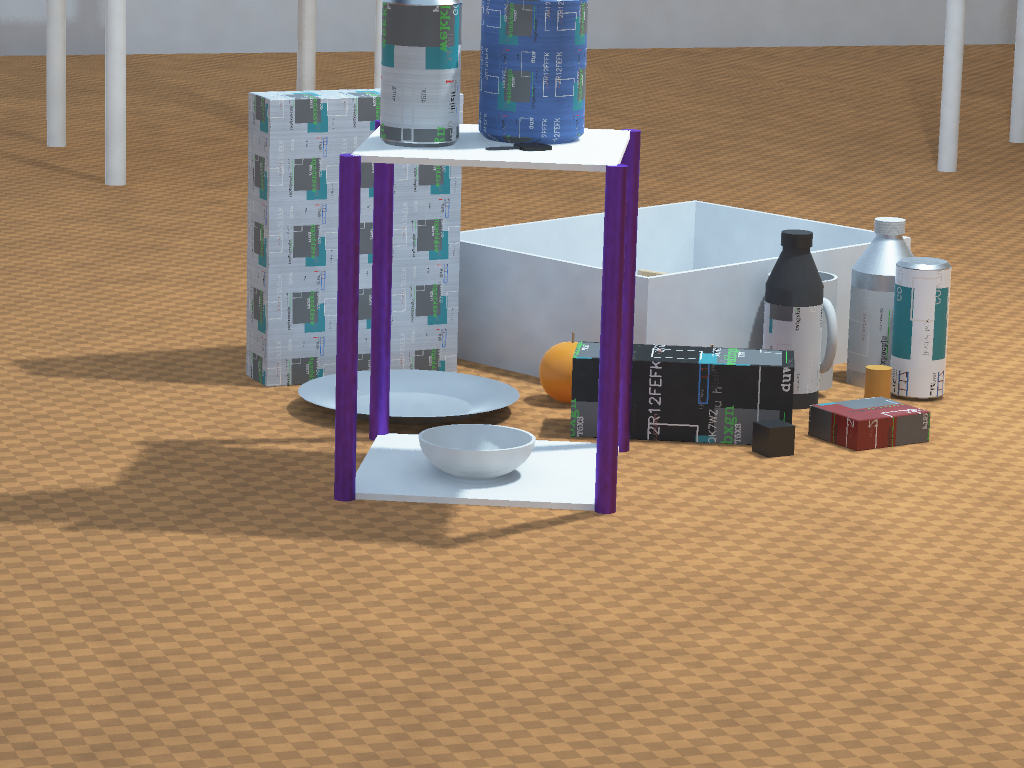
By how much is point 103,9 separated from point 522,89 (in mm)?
3281

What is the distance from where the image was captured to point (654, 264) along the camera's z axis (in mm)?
3394

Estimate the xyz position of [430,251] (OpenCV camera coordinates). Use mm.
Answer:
(-79, -129, 3036)

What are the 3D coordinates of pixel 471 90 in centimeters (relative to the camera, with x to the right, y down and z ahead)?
(-7.0, -50.7, 538.1)

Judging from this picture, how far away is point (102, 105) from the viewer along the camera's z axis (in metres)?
5.044

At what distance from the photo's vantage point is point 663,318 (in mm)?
2973

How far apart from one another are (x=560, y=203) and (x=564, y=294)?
1.146 meters

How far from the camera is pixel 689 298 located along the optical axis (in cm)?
299.5

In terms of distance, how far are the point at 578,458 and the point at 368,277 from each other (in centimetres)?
39.3

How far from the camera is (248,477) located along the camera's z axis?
8.663 ft

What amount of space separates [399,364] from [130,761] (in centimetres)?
115.7

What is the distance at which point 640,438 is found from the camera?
2.816 m

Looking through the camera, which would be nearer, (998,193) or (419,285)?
(419,285)

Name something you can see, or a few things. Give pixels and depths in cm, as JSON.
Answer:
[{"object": "bowl", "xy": [476, 449], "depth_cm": 268.9}, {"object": "can", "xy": [420, 72], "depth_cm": 255.5}]

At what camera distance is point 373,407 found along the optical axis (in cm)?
278.0

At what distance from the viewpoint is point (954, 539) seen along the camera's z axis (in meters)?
2.503

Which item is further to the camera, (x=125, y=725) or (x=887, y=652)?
(x=887, y=652)
